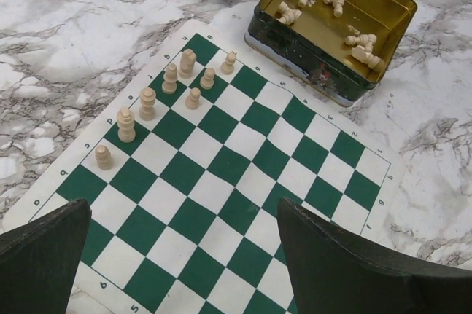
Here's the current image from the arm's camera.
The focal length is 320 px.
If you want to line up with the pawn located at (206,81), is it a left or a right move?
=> Right.
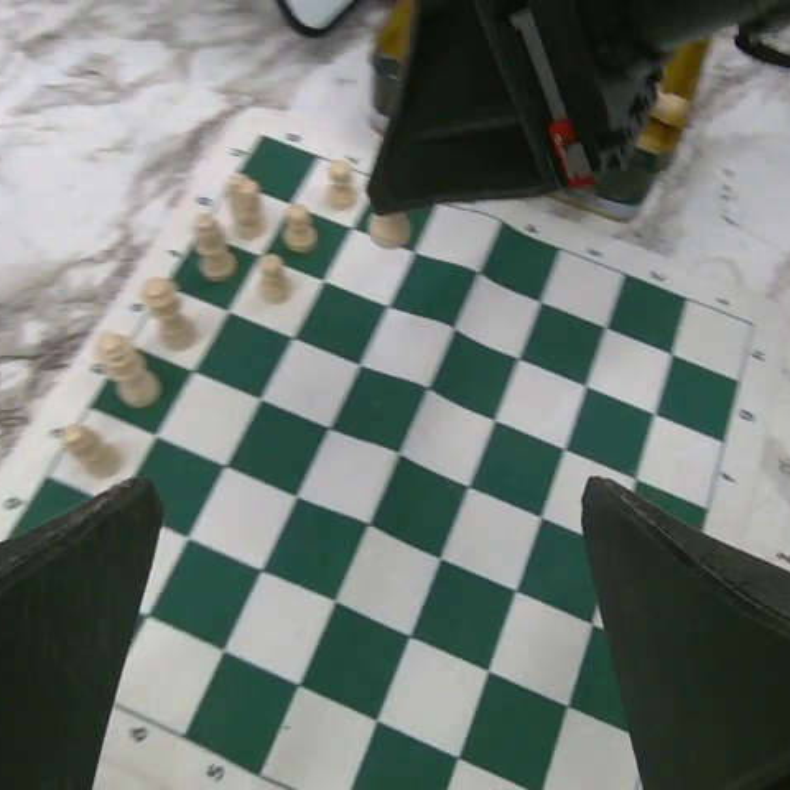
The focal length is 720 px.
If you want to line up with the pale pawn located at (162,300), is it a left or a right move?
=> Left.
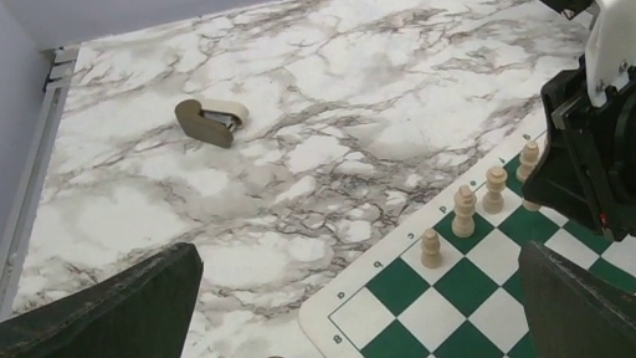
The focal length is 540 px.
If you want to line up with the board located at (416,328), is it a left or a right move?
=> Right.
